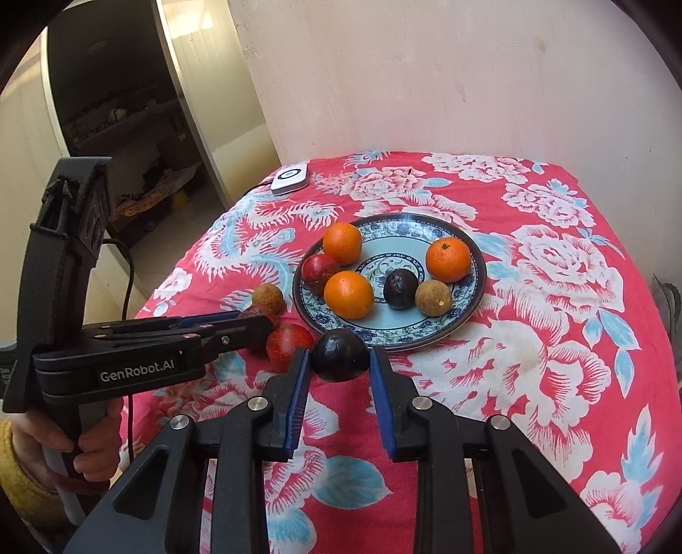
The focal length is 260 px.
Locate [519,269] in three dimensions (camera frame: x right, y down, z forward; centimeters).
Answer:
(14.5, -1.4, 17.9)

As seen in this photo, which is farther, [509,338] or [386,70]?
[386,70]

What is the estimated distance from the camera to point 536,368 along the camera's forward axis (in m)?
0.122

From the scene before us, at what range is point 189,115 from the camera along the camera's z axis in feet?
3.421

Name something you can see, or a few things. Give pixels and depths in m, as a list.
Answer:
- black fruit (340, 355): 0.114 m
- blue patterned plate (473, 307): 0.150 m

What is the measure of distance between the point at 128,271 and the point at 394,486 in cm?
128.2

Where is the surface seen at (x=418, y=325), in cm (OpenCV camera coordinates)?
(5.0, 2.6, 16.5)

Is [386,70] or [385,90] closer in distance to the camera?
[386,70]

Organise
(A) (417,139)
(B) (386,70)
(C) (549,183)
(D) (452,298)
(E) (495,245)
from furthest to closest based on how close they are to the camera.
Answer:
(A) (417,139) > (B) (386,70) > (C) (549,183) > (E) (495,245) > (D) (452,298)

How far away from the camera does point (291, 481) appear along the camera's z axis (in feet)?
0.368

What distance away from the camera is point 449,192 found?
0.945 feet

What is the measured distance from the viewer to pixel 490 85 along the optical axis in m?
0.270

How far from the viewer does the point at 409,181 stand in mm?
331

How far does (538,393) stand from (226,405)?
200 millimetres

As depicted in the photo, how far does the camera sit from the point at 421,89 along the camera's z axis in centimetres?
32.0

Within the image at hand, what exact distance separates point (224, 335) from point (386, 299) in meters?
0.107

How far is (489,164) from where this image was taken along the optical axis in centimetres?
33.4

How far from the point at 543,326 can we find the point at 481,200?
18.2cm
